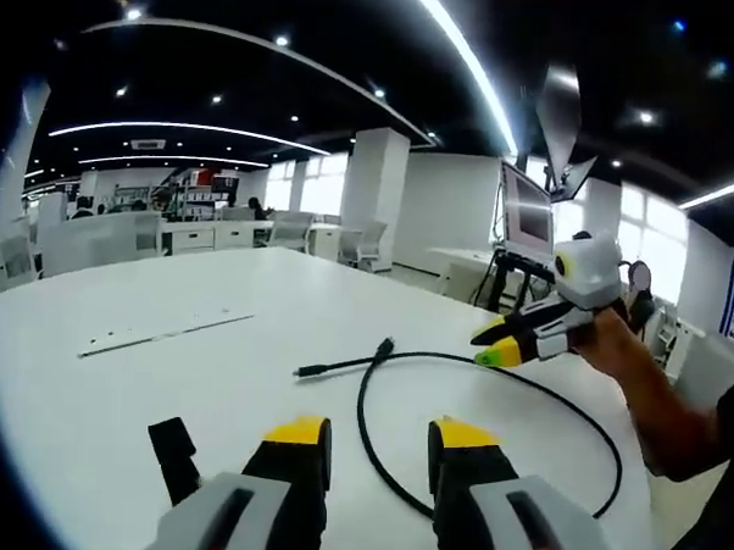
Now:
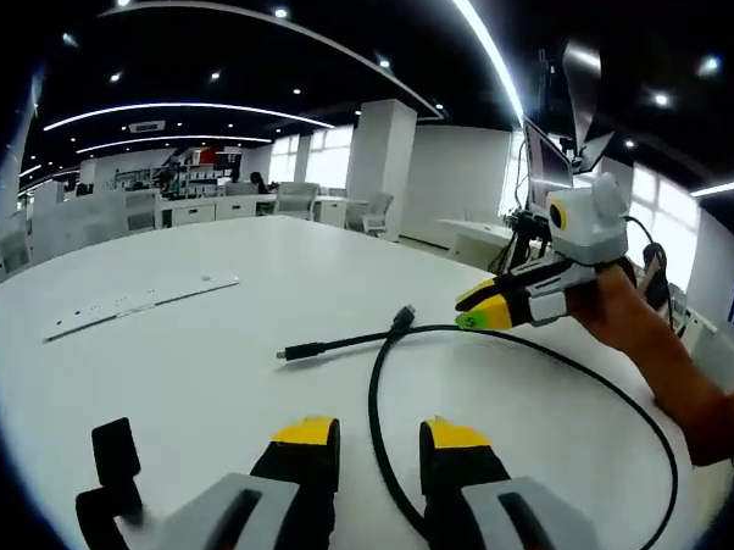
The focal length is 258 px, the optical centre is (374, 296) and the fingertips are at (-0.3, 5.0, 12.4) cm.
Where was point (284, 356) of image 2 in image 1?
[298, 374]
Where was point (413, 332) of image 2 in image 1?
[393, 357]
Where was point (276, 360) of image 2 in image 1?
[291, 377]
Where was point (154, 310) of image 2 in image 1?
[184, 336]
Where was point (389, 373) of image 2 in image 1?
[375, 390]
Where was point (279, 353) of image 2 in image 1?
[294, 371]
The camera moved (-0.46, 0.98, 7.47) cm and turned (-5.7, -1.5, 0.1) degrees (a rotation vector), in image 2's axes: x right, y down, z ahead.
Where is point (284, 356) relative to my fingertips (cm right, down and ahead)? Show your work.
In image 1: (298, 374)
Lens distortion: small
Corrected for the turn = (298, 374) rotated by (5.7, 1.5, -0.1) degrees = (307, 346)
Shift in x = 307 − 284 = 23 px
Pixels from centre = 307 − 374 = -67 px
Depth = (focal length × move right − pixels from centre × move ahead) / shift = (258 × (-0.46) − (-67) × 7.47) / 23 = (-118.68 − (-500.49)) / 23 = 381.81 / 23 = 16.6 cm
Right of the camera ≈ -6.1 cm
Down from the camera ≈ 4.1 cm
From the fingertips = (right, down, depth) − fingertips = (-6.1, 4.1, 16.6) − (-0.3, 5.0, 12.4) = (-5.8, -0.9, 4.2) cm
Between the fingers? no
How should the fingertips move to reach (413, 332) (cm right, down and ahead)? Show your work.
In image 1: (393, 357)
Lens distortion: small
Corrected for the turn = (393, 357) rotated by (5.7, 1.5, -0.1) degrees = (399, 331)
Shift in x = 399 − 413 = -14 px
Pixels from centre = 399 − 374 = 25 px
Depth = (focal length × move right − pixels from centre × move ahead) / shift = (258 × (-0.46) − 25 × 7.47) / (-14) = (-118.68 − 186.75) / (-14) = -305.43 / (-14) = 21.8 cm
Right of the camera = (x − centre x) × depth / focal length = (413 − 374) × 21.8 / 258 = 3.3 cm
Down from the camera = (y − centre y) × depth / focal length = (332 − 296) × 21.8 / 258 = 3.0 cm
From the fingertips = (right, down, depth) − fingertips = (3.3, 3.0, 21.8) − (-0.3, 5.0, 12.4) = (3.6, -2.0, 9.4) cm
Between the fingers? no
